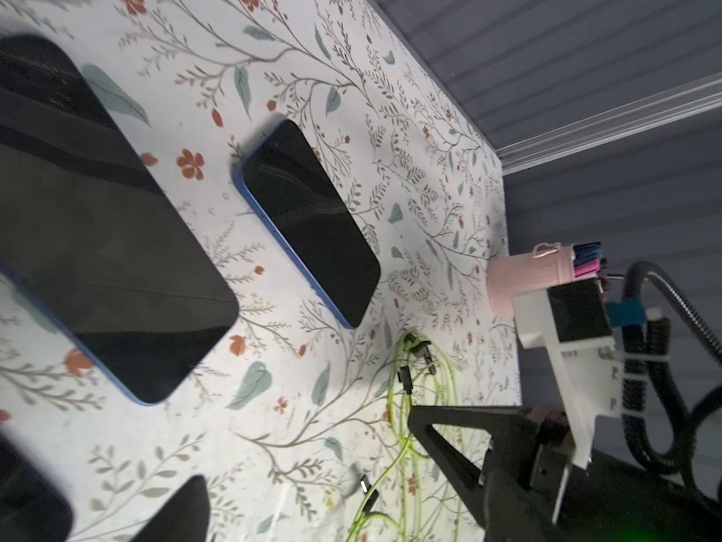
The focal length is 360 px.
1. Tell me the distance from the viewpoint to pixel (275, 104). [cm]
Around 26.1 centimeters.
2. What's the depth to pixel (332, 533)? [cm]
I'd say 24.7 centimeters.
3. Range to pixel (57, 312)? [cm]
13.9 centimeters or so.
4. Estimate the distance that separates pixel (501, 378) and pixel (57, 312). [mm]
About 561 millimeters apart.
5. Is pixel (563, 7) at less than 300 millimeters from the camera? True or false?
false
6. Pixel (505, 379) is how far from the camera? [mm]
About 576 millimeters from the camera.
